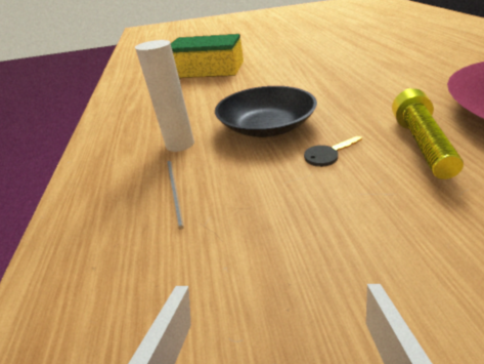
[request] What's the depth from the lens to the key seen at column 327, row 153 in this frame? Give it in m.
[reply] It's roughly 0.265 metres from the lens.
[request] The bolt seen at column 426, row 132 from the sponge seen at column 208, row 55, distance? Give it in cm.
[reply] About 30.1 centimetres apart.
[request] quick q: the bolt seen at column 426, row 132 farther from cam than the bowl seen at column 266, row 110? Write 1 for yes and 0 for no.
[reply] 0
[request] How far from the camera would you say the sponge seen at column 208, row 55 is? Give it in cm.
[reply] It's about 44.2 centimetres away.
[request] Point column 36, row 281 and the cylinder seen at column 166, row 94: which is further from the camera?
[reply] Farther: the cylinder seen at column 166, row 94
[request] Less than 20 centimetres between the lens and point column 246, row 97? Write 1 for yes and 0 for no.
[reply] 0
